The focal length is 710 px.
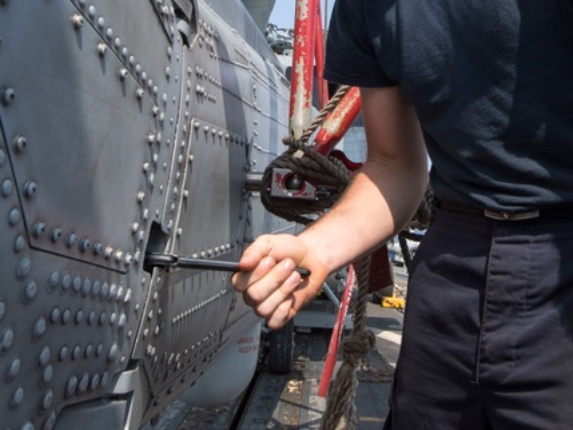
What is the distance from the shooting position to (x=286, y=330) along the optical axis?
20.9ft

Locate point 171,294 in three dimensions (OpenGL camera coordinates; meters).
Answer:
(-0.31, -0.21, -1.90)

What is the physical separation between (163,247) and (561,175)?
904 mm

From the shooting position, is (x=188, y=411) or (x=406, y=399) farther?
(x=188, y=411)

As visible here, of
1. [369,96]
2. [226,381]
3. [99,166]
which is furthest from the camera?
[226,381]

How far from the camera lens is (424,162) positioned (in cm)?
186

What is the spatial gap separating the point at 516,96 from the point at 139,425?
1114mm

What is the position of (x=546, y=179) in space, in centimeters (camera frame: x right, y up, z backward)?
(49, 7, -142)

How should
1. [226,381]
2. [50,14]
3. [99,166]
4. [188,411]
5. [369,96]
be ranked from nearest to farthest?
1. [50,14]
2. [99,166]
3. [369,96]
4. [226,381]
5. [188,411]

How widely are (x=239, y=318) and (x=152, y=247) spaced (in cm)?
166

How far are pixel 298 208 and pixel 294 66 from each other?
0.66 meters

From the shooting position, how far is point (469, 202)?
155 cm

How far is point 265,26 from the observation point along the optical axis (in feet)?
27.6

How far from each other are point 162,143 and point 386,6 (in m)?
0.61

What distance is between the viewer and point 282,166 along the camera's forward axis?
8.32 ft

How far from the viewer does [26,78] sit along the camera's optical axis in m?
0.95

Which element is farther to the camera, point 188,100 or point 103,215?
point 188,100

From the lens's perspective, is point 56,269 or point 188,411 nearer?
point 56,269

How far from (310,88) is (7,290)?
2239 millimetres

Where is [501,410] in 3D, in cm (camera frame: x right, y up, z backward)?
(41, -37, -149)

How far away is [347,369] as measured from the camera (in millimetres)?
2164

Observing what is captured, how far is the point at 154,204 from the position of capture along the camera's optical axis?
163cm

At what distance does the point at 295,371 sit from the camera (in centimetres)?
670
